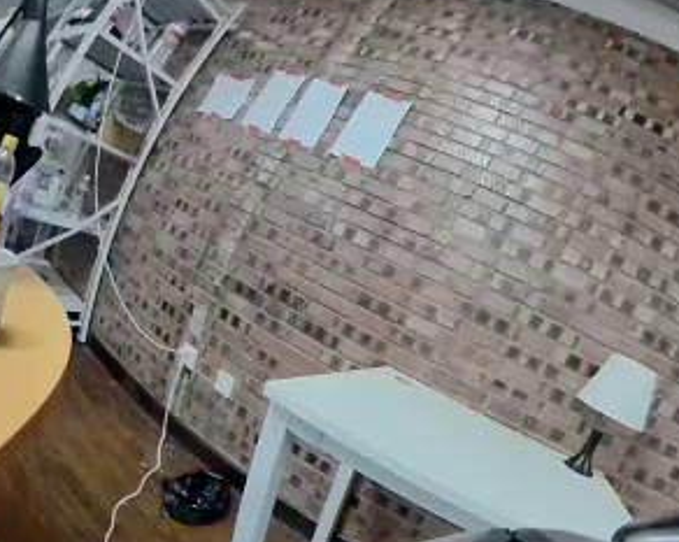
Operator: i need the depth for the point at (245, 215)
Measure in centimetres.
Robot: 162.0 centimetres
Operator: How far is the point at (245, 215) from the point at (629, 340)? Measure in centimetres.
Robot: 155.4 centimetres
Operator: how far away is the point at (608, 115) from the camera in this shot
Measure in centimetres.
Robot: 100.2 centimetres
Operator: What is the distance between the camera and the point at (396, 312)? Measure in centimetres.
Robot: 119.8 centimetres
